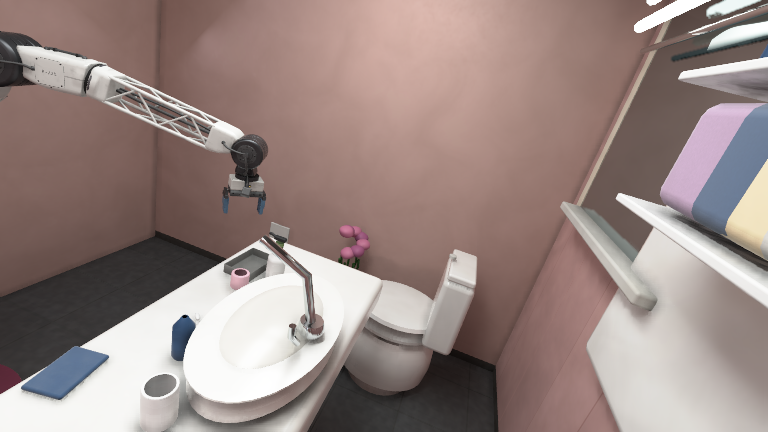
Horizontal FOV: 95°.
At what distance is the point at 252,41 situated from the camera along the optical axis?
2.21 meters

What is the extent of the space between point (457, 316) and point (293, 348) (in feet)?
3.46

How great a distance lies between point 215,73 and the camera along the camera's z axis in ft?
7.68

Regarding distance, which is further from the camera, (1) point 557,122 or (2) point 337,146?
(2) point 337,146

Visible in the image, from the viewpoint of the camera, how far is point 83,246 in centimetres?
234.8

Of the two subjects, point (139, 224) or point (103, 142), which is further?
point (139, 224)

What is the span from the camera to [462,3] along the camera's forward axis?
6.095 ft

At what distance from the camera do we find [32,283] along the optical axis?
211.9 centimetres

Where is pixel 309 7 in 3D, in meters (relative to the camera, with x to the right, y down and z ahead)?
(-0.432, -1.210, 2.065)

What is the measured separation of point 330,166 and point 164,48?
138.1cm

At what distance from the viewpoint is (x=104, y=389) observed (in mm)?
798

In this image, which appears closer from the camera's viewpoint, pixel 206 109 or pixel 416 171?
pixel 416 171

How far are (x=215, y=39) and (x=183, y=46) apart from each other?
25.6 cm

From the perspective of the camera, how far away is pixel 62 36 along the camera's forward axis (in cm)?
185.5

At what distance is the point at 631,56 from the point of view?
173.5cm

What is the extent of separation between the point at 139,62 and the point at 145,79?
0.370 feet

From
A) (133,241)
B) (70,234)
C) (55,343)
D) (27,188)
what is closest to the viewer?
(55,343)

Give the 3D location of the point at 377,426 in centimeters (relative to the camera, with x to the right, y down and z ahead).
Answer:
(-3.4, 109.0, 184.2)

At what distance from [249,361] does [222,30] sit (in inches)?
85.84

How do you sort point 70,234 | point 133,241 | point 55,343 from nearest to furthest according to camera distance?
point 55,343 → point 70,234 → point 133,241

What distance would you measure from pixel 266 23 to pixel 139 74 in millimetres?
934

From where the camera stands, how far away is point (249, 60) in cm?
225.3

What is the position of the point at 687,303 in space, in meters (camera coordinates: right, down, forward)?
(0.674, 0.194, 0.790)
